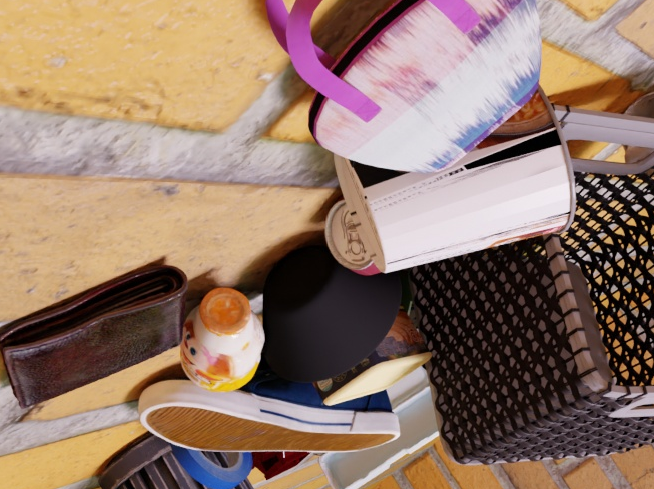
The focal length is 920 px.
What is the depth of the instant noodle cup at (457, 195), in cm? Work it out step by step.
Endpoints: (324, 235), (570, 156)
Actual size ~ 16.8 cm
Apparent size = sqrt((570 - 324)**2 + (235 - 156)**2) = 258 px
Depth = focal length * actual size / apparent size = 920 * 16.8 / 258 = 59.9 cm
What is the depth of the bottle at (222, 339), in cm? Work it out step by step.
Endpoints: (222, 287), (222, 391)
Actual size ~ 7.8 cm
Apparent size = 391 - 287 = 104 px
Depth = focal length * actual size / apparent size = 920 * 7.8 / 104 = 69.0 cm
